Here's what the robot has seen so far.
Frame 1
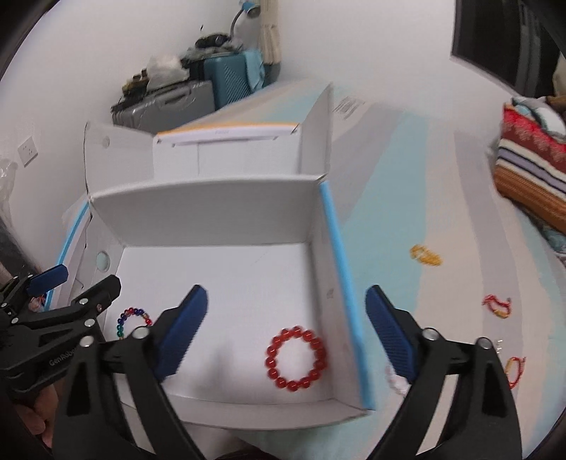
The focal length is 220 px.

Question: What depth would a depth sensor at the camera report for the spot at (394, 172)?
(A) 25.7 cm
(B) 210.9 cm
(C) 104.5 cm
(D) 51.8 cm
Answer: (D)

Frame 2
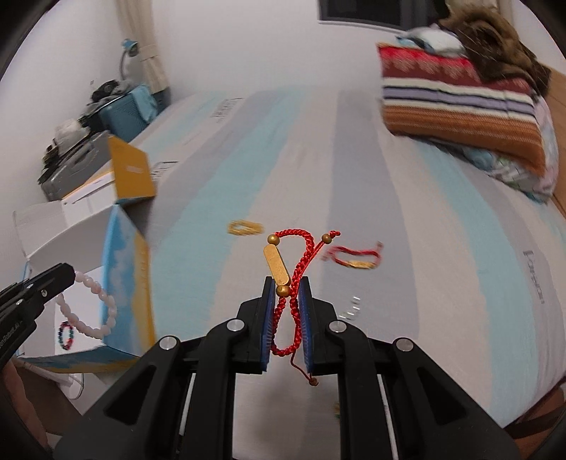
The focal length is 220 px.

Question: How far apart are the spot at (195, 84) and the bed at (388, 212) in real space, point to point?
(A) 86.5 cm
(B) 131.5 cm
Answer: (B)

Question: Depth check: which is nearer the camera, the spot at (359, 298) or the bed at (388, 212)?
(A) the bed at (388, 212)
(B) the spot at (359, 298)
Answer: (B)

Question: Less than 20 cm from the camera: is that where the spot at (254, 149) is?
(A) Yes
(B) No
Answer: (B)

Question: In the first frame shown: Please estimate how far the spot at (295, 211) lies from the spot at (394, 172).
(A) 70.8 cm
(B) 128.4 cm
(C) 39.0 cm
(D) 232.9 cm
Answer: (C)

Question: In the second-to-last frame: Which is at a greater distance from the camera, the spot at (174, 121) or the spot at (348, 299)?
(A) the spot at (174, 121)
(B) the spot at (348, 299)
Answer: (A)

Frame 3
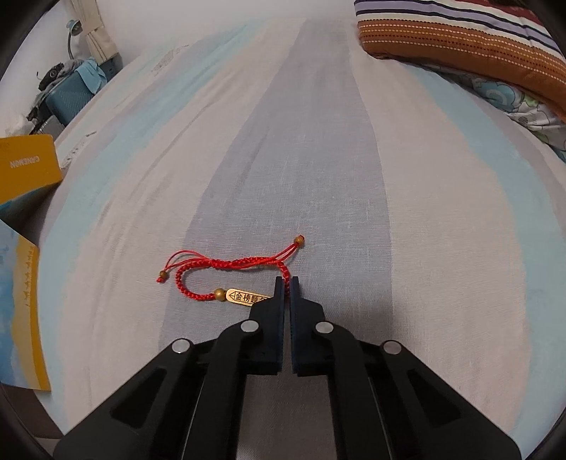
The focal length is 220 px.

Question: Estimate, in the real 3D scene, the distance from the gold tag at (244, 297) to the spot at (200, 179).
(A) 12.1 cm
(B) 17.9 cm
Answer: (A)

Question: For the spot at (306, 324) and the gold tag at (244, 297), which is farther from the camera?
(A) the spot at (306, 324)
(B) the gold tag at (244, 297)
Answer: (B)

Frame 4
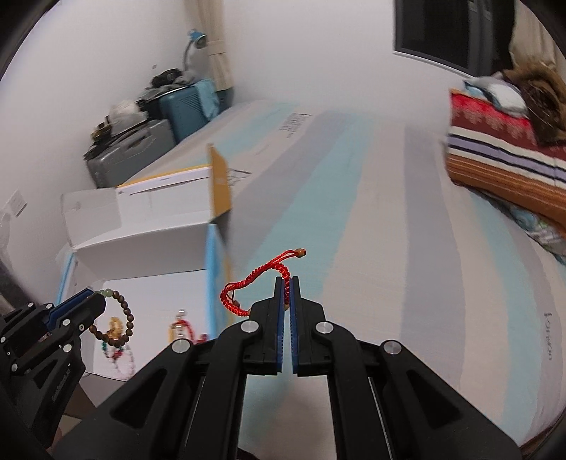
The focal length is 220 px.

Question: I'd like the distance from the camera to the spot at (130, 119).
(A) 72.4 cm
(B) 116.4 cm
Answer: (A)

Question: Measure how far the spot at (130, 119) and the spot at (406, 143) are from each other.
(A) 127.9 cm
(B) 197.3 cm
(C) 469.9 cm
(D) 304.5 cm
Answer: (A)

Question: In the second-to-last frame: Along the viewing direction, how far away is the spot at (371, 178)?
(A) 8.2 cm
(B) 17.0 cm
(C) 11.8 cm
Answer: (B)

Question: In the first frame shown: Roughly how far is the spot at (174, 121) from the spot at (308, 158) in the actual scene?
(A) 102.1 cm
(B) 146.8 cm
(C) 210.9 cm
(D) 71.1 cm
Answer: (D)

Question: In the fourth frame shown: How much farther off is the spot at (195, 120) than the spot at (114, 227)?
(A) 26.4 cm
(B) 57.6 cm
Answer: (B)

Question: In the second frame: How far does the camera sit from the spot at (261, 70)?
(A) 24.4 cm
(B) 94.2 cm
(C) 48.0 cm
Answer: (B)

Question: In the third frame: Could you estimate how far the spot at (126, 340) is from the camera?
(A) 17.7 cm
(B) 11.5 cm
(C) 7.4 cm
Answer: (B)

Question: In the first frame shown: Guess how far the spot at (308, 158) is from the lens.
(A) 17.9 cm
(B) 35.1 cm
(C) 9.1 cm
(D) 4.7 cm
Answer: (B)

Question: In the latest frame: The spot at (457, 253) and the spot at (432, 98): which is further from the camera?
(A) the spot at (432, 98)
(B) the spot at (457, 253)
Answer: (A)

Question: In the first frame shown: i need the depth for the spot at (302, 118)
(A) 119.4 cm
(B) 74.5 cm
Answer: (B)

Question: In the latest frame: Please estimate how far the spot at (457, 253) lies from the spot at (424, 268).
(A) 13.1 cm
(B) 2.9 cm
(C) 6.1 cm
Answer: (A)

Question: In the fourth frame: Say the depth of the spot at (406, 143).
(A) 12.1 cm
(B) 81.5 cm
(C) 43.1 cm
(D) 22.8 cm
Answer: (B)

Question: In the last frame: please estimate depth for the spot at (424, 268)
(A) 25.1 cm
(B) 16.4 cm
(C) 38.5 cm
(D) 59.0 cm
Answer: (C)

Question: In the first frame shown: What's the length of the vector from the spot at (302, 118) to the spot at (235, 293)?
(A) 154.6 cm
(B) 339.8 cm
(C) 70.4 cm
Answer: (C)

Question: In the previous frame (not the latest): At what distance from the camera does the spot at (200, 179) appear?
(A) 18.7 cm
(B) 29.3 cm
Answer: (A)

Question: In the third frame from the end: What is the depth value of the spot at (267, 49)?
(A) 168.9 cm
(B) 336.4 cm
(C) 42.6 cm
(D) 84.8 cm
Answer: (D)

